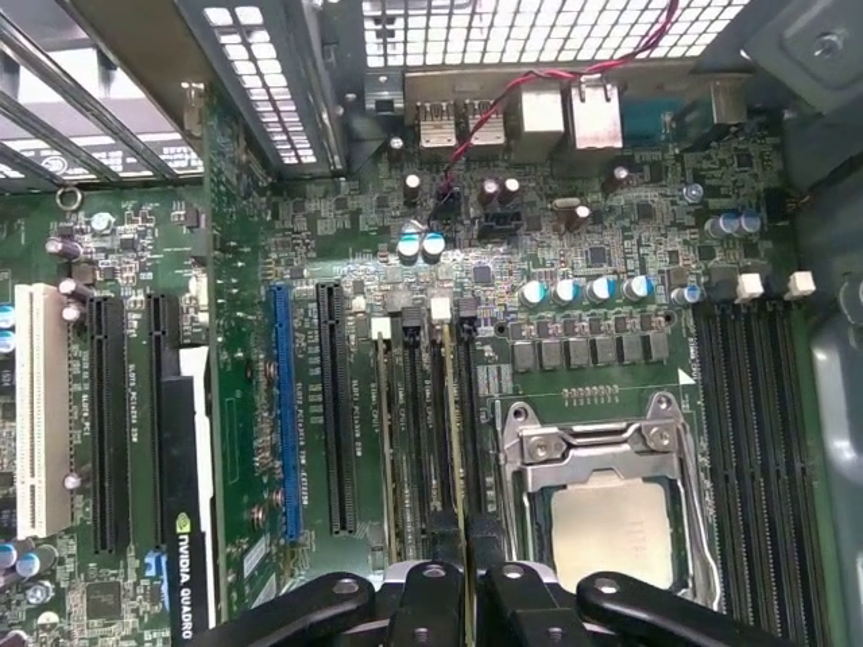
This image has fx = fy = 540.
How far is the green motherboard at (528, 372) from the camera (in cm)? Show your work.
Actual size ≈ 28.1 cm
Endpoints: (68, 374), (809, 372)
Apparent size = √((809 - 68)² + (374 - 372)²) = 741 px
Depth = focal length · actual size / apparent size = 540 · 28.1 / 741 = 20.5 cm
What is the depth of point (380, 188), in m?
0.21
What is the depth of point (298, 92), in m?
0.15
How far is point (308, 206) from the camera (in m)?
0.20
